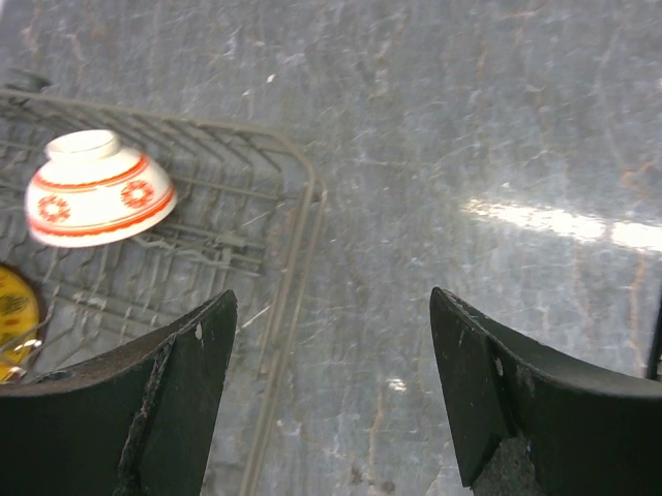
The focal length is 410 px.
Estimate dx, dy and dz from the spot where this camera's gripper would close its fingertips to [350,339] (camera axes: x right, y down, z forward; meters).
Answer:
(0.013, 0.057, 0.190)

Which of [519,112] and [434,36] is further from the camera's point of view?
[434,36]

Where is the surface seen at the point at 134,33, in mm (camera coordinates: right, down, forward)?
(-212, -226, 420)

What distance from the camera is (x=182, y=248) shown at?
377 mm

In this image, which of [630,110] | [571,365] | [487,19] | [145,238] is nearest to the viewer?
[571,365]

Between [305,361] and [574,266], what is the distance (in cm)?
22.8

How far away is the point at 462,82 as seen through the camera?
0.34 m

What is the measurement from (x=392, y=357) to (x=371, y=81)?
0.24 m

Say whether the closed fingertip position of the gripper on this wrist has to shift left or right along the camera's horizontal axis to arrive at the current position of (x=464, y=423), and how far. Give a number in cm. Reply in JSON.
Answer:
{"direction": "right", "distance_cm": 3.6}

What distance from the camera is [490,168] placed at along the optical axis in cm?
33.2

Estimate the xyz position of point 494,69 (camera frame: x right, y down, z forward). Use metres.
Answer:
(0.134, -0.152, 0.341)

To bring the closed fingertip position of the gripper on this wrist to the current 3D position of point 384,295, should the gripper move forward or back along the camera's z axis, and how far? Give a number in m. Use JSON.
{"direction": "forward", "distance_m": 0.189}

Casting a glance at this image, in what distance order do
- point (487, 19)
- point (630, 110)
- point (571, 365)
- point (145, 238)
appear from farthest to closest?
1. point (145, 238)
2. point (487, 19)
3. point (630, 110)
4. point (571, 365)

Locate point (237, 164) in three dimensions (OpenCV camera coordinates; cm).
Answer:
(-9.3, -7.9, 37.8)

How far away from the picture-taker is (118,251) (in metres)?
0.39

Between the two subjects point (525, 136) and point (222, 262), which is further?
point (222, 262)

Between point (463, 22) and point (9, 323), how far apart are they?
50.0 centimetres

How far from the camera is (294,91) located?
0.38 meters

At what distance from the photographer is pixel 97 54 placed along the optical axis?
427 mm

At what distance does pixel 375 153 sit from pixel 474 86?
0.10 meters

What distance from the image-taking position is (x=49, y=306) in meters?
0.40

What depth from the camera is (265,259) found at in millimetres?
361

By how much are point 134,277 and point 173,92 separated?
187 mm

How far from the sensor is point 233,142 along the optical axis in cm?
37.9

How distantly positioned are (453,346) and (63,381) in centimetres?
9.5

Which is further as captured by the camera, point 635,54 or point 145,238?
point 145,238

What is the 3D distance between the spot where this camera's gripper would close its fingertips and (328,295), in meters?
0.20
